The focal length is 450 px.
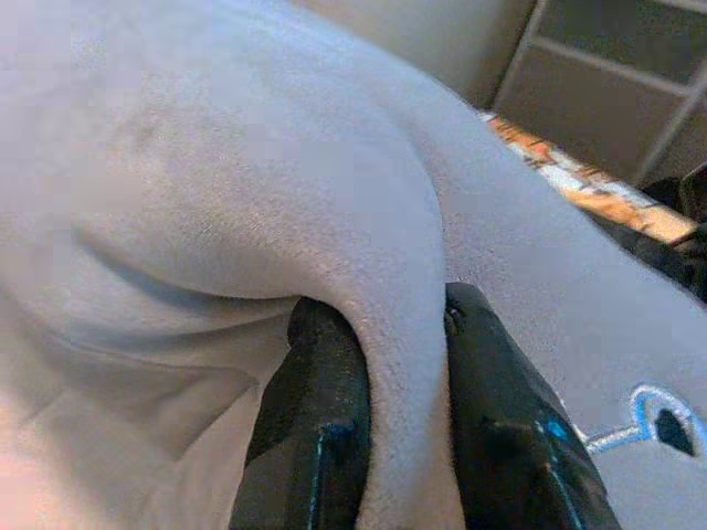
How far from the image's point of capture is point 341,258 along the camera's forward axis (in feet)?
0.228

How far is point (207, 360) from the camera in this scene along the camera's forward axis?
0.378 feet

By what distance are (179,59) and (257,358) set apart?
0.077 metres

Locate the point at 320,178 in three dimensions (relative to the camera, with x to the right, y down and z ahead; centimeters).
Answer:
(-0.6, -1.6, 8.0)

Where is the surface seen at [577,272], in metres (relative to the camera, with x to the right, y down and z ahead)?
(0.059, 0.001, 0.120)

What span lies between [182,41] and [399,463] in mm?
118

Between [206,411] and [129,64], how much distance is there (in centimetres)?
9.5

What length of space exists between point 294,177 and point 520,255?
0.067 m

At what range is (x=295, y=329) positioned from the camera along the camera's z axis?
7.1cm

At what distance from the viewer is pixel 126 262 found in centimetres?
10.0

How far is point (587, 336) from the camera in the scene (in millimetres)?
108

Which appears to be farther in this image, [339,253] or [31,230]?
[31,230]

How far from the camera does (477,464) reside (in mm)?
60

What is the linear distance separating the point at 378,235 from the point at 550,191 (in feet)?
0.279

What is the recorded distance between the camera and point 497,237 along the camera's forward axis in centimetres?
11.8

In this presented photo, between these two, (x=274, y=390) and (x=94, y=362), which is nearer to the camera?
(x=274, y=390)

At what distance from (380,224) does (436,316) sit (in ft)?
0.059

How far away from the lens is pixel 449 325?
0.073 meters

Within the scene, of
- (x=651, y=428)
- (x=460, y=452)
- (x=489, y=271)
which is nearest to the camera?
(x=460, y=452)

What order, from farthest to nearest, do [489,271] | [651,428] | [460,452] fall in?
[489,271]
[651,428]
[460,452]

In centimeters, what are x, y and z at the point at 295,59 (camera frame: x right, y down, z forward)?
(-1.6, -5.7, 12.1)

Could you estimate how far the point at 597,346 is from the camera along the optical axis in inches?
4.17
